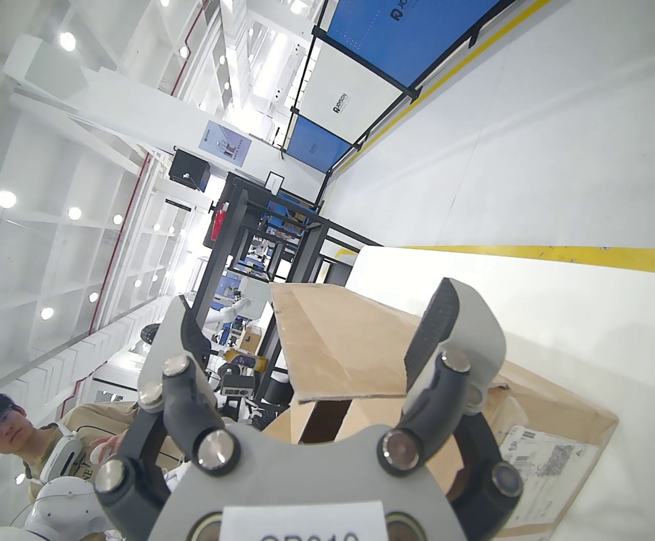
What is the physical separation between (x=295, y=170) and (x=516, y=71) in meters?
2.97

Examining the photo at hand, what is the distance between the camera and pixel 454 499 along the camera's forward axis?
0.07m

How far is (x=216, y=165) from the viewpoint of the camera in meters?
3.63

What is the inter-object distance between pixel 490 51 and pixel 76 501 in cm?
275.7

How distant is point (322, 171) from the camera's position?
392.7 cm

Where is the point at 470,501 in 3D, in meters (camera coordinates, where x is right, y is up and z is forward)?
(0.039, -0.059, 0.061)

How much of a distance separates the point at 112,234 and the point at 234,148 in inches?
115.77

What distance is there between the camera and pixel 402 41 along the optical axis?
190.7 centimetres

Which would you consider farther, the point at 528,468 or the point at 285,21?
the point at 285,21

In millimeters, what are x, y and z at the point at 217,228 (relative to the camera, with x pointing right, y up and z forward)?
(-379, 161, 908)

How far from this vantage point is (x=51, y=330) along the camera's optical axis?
367.4cm

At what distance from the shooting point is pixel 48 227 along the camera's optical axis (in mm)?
3156

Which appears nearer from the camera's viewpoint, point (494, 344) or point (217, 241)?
point (494, 344)

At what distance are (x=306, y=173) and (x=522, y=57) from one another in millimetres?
2951

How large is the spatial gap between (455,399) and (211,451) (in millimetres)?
64

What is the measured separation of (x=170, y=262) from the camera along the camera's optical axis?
17.037 ft

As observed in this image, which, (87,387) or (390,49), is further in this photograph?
(87,387)

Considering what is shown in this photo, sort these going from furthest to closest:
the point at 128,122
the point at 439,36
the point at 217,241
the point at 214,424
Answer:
the point at 128,122 → the point at 439,36 → the point at 217,241 → the point at 214,424

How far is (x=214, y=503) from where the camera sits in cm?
5.0

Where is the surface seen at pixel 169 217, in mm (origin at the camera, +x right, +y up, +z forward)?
(-3035, 1122, 4930)

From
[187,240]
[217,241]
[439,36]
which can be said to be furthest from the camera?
[187,240]

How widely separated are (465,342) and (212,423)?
7.8 cm

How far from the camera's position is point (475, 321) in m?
0.08
